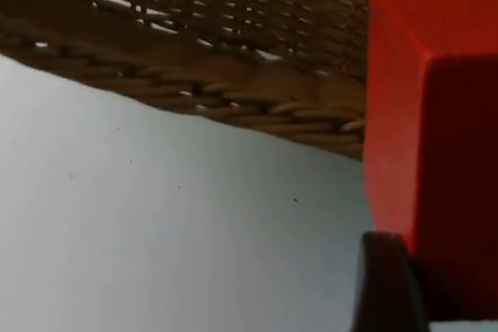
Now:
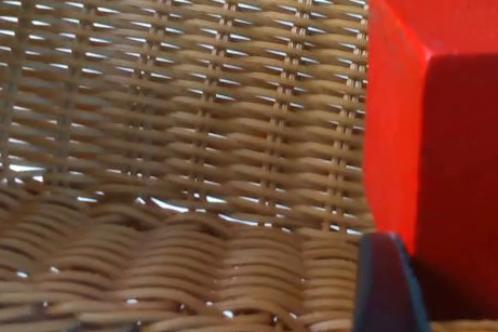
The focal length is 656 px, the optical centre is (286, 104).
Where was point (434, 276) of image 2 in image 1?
on the gripper
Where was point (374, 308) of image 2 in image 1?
on the gripper
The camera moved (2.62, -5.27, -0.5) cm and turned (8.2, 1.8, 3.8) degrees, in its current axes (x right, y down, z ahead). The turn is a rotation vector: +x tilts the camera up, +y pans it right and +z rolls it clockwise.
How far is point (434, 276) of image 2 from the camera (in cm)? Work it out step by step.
In image 1: it moves with the camera, so can't triangulate
Depth by eye ~ 11.2 cm
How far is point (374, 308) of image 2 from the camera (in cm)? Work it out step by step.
In image 1: it moves with the camera, so can't triangulate
Depth by eye ~ 9.0 cm
